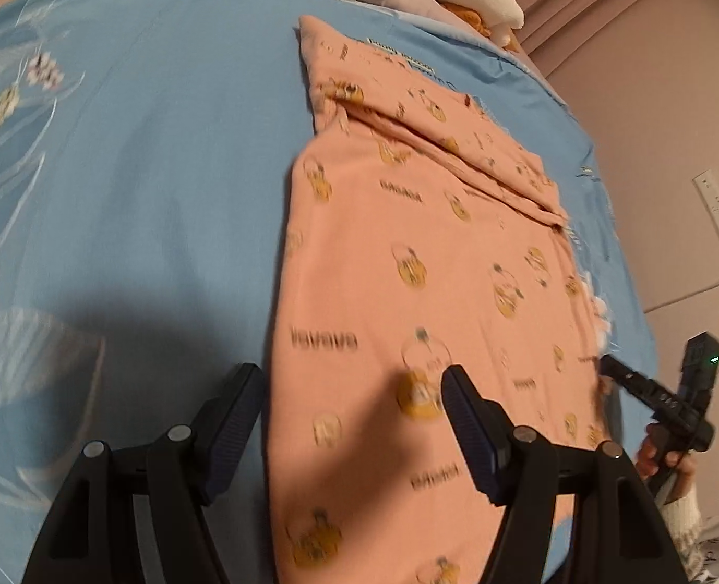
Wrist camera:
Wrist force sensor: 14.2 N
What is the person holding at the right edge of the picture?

A black gripper device

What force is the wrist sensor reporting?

The wrist sensor is reporting 14.2 N.

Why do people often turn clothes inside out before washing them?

It helps protect the colours and prints on the outside from fading and rubbing.

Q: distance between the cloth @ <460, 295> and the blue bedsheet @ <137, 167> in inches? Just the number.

6.9

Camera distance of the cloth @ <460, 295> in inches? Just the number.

6.7

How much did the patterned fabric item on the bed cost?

Can't tell from the photo

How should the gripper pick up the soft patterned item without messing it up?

Pinch an edge gently and lift slowly so the fabric doesn't bunch up or drag the bedding.

